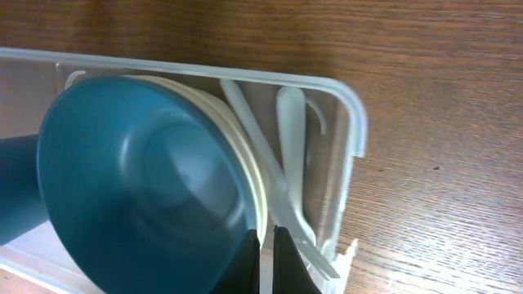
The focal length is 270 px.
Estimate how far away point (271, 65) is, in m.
0.207
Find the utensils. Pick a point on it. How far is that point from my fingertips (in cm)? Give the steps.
Where the fingertips would meet: at (258, 243), depth ≈ 9.5 cm
Utensils: at (290, 147), depth ≈ 21.0 cm
Forward = object depth - fingertip depth = 21.0 - 9.5 = 11.5 cm
Right of the fingertips ≈ 2.5 cm
Down from the fingertips ≈ -3.4 cm
Distance = sqrt(forward^2 + right^2 + down^2) = sqrt(11.5^2 + 2.5^2 + (-3.4)^2) = 12.2 cm
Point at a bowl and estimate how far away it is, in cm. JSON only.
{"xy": [139, 171], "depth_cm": 23.8}
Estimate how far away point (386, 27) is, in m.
0.176
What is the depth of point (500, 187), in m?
0.181
